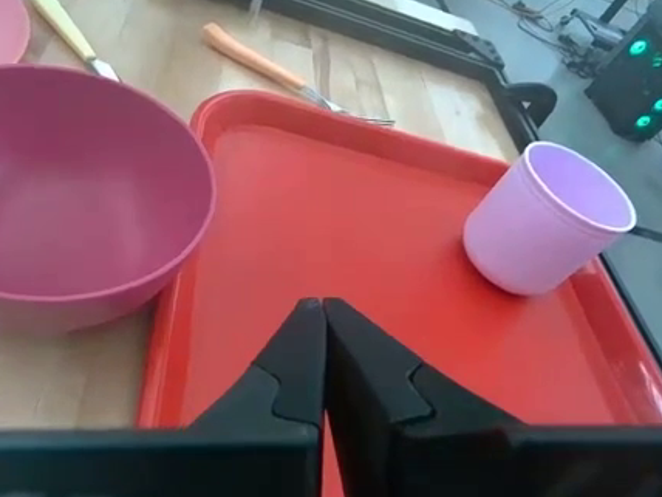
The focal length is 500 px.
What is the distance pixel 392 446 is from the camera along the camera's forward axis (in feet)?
0.20

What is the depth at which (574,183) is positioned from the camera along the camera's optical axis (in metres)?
0.40

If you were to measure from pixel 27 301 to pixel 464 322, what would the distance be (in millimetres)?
286

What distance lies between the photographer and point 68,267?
0.26 meters

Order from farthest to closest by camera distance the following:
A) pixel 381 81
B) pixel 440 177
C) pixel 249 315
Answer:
pixel 381 81
pixel 440 177
pixel 249 315

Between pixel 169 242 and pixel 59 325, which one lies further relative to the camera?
pixel 169 242

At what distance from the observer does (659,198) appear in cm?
285.2

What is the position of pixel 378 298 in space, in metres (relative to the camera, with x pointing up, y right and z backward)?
(-0.034, 0.031, -0.352)

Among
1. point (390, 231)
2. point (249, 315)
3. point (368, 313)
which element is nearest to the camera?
point (249, 315)

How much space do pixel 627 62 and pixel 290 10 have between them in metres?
3.58

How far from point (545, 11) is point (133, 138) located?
15.127ft

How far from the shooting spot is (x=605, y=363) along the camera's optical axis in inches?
15.83

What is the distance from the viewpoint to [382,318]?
1.123 ft

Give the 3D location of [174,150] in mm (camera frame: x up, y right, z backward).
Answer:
(54, -88, -272)

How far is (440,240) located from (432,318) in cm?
8.3

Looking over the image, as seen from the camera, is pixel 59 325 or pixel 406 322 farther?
pixel 406 322

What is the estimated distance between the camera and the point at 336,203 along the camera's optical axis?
39.8 centimetres

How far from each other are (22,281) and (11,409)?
0.06 meters

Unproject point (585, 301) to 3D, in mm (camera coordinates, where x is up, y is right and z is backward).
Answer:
(-43, 209, -435)

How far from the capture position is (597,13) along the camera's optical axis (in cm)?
422.9

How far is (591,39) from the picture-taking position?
154.97 inches

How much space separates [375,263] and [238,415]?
0.32 m

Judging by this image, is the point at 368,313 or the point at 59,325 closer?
the point at 59,325
